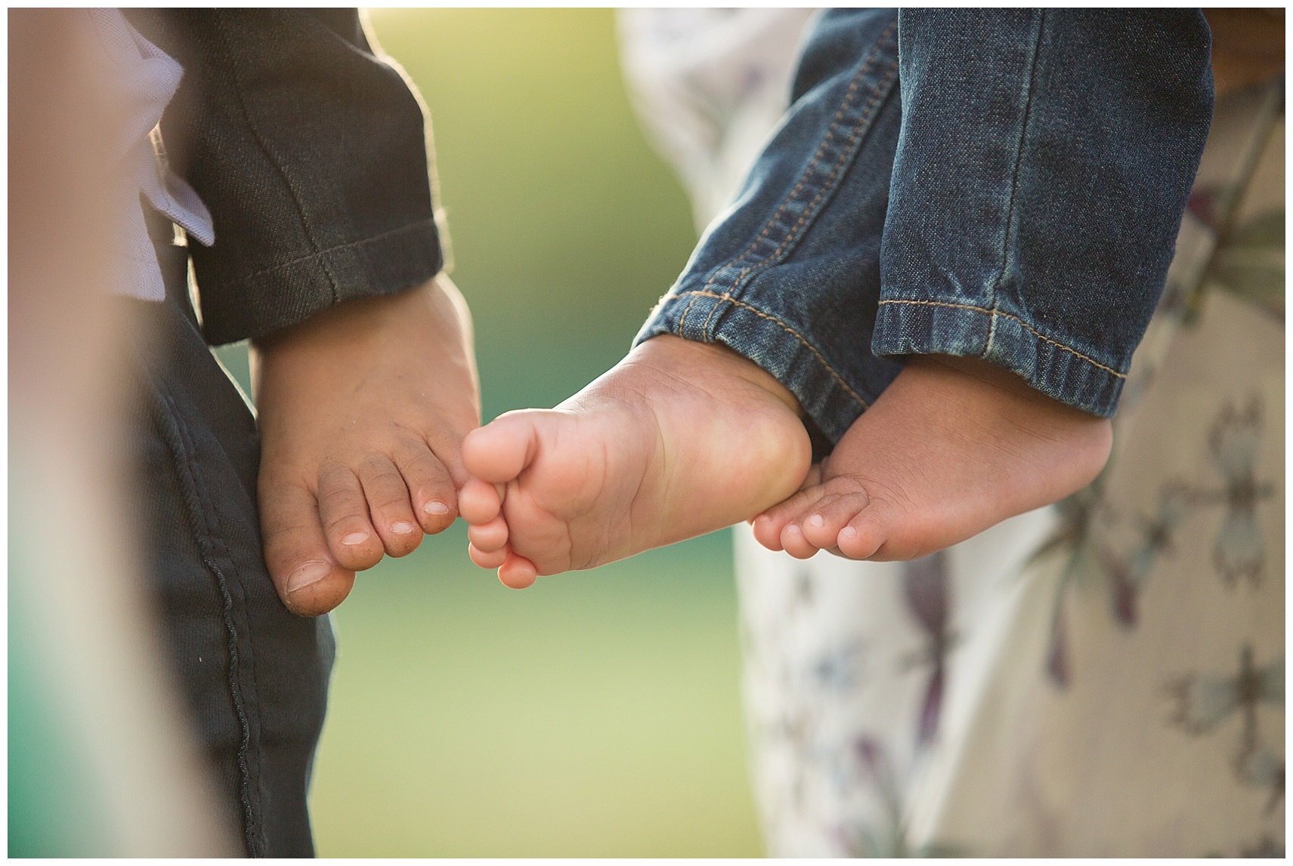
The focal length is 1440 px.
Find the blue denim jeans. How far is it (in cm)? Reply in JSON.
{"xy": [960, 203], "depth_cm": 49.9}
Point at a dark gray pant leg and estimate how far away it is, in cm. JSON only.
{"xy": [221, 583], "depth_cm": 45.2}
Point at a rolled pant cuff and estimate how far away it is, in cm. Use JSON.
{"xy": [998, 348], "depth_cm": 49.5}
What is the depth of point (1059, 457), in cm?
53.9
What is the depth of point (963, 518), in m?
0.525
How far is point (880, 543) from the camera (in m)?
0.511
